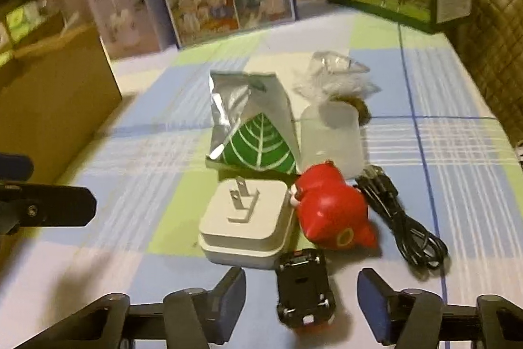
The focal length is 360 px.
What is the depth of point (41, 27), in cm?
104.5
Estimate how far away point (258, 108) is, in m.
0.323
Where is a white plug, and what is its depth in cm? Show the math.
Location: (247, 223)
Endpoints: (203, 217), (293, 227)
Size in the image = √((293 − 203)² + (227 − 217)²) = 91 px
Real size ≈ 6.4 cm
Distance = focal length × real size / size in the image = 360 × 6.4 / 91 = 25.3 cm
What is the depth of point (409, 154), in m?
0.309
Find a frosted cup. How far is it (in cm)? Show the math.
Location: (329, 128)
Endpoints: (300, 140), (361, 139)
Size in the image = √((361 − 300)² + (140 − 139)²) = 61 px
Real size ≈ 5.9 cm
Distance = focal length × real size / size in the image = 360 × 5.9 / 61 = 34.8 cm
